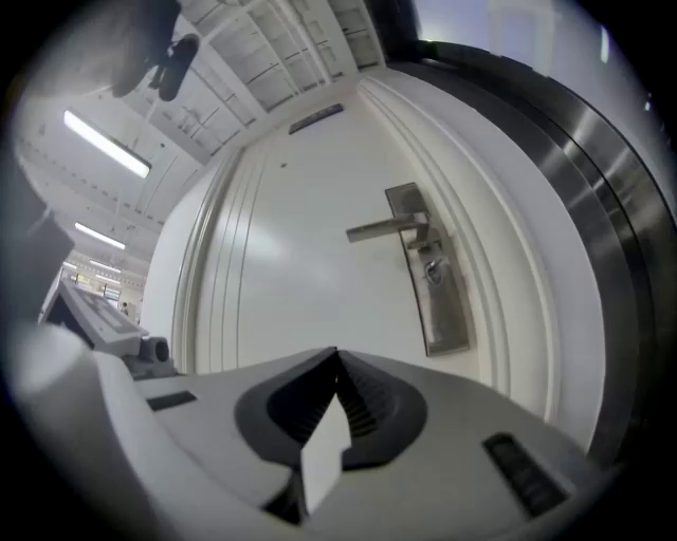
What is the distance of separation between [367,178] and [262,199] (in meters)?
0.352

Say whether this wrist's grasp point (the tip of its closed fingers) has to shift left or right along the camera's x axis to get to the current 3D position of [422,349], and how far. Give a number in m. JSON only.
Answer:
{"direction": "right", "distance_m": 0.139}

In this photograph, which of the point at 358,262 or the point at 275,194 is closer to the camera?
the point at 358,262

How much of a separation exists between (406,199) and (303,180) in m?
0.314

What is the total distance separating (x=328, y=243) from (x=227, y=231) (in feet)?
1.405

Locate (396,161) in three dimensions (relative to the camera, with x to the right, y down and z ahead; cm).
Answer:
(14.4, -26.8, 33.9)

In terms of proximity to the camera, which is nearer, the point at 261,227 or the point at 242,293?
the point at 242,293

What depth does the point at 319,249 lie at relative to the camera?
0.339 meters

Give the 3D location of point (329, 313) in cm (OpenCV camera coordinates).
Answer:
(-1.6, 8.3, 28.8)

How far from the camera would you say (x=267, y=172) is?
545 millimetres

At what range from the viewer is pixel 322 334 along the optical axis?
0.921 ft

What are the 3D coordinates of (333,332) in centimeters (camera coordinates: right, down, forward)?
(-0.8, 11.5, 27.5)

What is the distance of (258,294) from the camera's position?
363 millimetres

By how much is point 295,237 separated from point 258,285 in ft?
0.499

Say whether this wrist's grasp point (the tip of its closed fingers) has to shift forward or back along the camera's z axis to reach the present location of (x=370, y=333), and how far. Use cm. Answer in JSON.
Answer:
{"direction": "forward", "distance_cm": 14.7}

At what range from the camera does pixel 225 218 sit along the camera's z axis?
1.816 ft

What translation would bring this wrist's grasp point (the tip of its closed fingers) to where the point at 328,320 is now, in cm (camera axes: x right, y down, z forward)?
(-1.0, 4.3, 17.8)

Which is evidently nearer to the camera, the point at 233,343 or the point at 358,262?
the point at 358,262

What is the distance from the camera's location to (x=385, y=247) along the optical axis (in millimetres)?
289

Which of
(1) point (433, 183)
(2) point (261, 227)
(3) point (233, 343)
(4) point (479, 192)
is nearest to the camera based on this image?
(4) point (479, 192)

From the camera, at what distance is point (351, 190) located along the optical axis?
0.360 meters

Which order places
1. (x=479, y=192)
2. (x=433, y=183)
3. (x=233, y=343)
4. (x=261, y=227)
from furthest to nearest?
(x=261, y=227) > (x=233, y=343) > (x=433, y=183) > (x=479, y=192)

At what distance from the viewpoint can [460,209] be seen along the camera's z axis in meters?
0.221

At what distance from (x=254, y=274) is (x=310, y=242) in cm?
17.6

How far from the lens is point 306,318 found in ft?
0.988

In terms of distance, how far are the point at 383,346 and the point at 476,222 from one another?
9.92 inches

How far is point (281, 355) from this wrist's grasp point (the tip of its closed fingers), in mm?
249
